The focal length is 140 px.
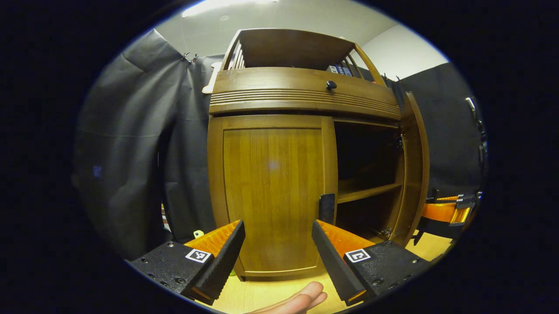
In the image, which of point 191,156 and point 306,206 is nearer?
point 306,206

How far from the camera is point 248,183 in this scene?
0.266 meters

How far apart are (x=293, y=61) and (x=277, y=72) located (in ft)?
1.591

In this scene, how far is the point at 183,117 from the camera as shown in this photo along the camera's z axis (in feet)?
1.939

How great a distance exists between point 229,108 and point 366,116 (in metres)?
0.342

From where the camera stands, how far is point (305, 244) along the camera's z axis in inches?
10.72

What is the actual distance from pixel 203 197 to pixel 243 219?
0.488m

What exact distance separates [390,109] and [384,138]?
5.18 inches

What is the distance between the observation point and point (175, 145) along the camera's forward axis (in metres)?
0.556

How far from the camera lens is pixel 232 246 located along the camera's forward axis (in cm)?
9.6

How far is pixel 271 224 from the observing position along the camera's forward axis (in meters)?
0.267

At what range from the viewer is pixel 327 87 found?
0.918 feet

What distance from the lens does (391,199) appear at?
34.3 cm

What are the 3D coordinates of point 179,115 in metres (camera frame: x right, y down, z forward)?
(-0.518, -0.263, 0.565)

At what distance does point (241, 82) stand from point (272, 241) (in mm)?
419

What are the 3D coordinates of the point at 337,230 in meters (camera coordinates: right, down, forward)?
(0.060, 0.080, 0.113)

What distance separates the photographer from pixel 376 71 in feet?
1.079

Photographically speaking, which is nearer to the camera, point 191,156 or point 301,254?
point 301,254

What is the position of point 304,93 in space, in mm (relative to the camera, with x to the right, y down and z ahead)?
(59, -168, 280)

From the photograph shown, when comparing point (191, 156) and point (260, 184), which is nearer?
point (260, 184)

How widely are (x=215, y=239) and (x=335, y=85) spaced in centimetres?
37.9
